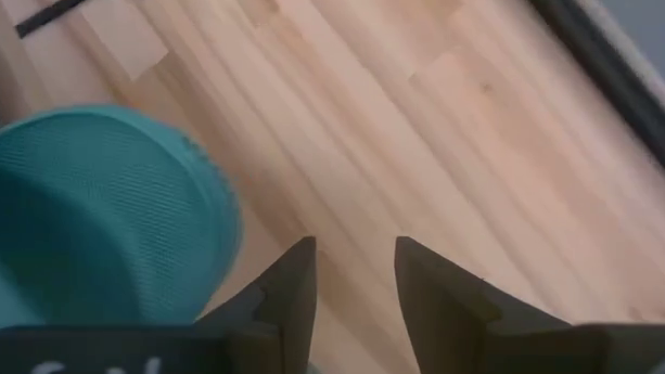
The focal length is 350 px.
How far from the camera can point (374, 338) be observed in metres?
0.28

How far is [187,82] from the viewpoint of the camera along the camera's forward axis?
0.29m

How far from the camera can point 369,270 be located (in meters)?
0.29

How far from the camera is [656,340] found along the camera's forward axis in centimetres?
3.6

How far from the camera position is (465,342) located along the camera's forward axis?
0.07 metres

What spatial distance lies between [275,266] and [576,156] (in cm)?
29.0

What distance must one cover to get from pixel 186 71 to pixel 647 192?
386mm

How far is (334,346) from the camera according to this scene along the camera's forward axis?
0.29 meters

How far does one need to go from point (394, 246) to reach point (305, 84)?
152mm

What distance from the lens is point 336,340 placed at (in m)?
0.29

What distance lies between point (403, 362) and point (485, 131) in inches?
7.82

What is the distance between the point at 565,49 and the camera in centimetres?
27.9

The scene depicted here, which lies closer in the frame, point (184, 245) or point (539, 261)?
point (184, 245)

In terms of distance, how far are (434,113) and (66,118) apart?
0.24 metres

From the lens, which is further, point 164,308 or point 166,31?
point 166,31

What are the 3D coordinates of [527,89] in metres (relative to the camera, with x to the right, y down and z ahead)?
(0.156, -0.078, 0.281)

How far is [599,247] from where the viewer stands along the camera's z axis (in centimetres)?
27.9

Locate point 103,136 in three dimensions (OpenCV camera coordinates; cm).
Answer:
(-7.6, -1.7, 11.5)

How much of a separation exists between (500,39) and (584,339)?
0.30 metres

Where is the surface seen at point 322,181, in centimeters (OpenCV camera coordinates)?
(-0.8, -0.4, 28.8)

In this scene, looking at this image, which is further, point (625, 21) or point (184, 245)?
point (625, 21)
